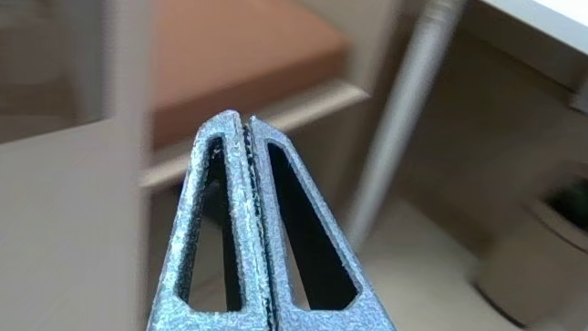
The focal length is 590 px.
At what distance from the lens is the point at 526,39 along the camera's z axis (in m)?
2.14

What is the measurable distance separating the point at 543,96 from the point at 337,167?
106.2cm

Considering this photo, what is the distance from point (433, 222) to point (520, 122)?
0.56 m

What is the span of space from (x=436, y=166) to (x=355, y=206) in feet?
1.52

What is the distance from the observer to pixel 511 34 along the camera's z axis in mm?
2160

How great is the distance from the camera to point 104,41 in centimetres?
28.4

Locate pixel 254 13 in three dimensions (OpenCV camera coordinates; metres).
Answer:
(-0.073, -0.278, 1.088)

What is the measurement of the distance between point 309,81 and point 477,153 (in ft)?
2.77

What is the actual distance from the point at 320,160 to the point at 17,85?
1030 mm

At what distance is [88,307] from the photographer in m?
0.44

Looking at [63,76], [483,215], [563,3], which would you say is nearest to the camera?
[63,76]

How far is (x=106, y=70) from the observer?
0.30 metres

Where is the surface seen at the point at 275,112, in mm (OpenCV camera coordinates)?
(-33, -89, 1018)

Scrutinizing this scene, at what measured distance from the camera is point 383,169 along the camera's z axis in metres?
1.21

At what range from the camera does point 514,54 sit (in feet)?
7.15

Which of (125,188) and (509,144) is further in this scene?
(509,144)

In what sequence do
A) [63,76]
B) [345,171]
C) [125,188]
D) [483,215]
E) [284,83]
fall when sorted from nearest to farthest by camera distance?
[63,76], [125,188], [284,83], [345,171], [483,215]

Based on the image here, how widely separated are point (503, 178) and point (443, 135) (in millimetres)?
198

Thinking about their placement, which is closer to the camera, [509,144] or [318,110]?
[318,110]

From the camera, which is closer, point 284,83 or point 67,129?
point 67,129

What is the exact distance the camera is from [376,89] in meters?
1.13

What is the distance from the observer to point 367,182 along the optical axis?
1.25 meters

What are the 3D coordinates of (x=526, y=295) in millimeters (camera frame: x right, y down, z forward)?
(464, 266, 1307)
